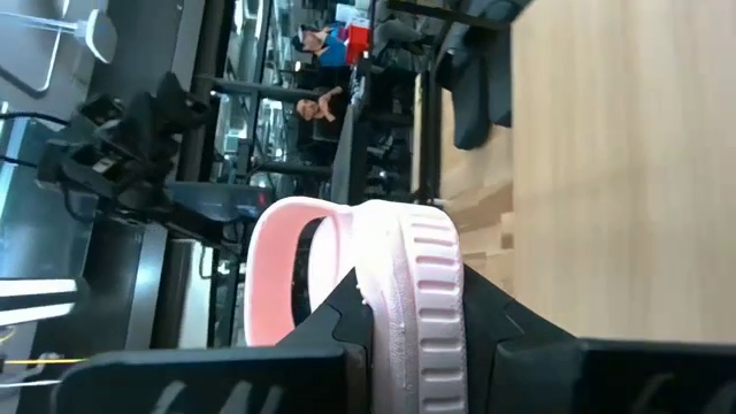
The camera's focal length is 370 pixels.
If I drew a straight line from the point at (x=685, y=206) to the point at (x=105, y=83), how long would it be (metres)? 4.50
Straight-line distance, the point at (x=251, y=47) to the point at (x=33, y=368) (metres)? 3.55
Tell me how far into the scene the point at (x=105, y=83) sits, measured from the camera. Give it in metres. 3.55
